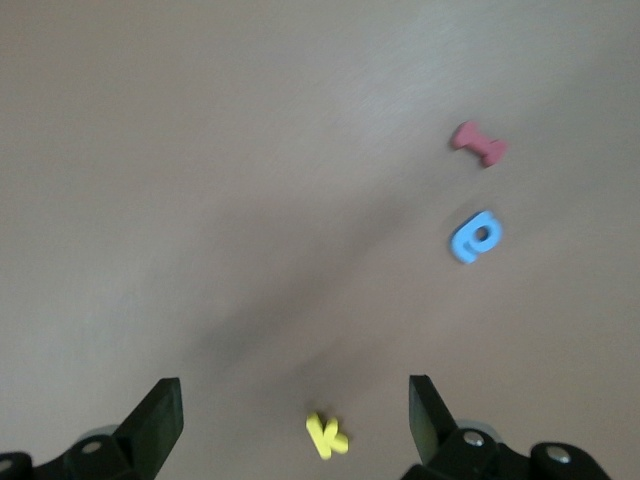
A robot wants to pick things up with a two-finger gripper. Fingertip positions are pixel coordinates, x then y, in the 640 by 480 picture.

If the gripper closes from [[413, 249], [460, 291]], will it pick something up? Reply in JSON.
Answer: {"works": false, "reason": "misses"}

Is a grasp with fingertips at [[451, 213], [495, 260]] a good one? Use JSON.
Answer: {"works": true}

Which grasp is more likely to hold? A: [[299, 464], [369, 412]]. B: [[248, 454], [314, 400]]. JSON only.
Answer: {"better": "A", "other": "slips"}

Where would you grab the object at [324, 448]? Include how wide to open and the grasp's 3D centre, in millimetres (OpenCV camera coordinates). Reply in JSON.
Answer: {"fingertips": [[301, 440], [354, 419]], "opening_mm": 43, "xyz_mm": [4, 142, 291]}

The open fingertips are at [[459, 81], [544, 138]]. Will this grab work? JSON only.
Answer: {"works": false, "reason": "misses"}

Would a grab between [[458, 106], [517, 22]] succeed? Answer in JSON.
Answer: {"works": false, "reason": "misses"}

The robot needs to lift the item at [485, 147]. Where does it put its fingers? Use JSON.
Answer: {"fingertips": [[446, 125], [507, 162]]}

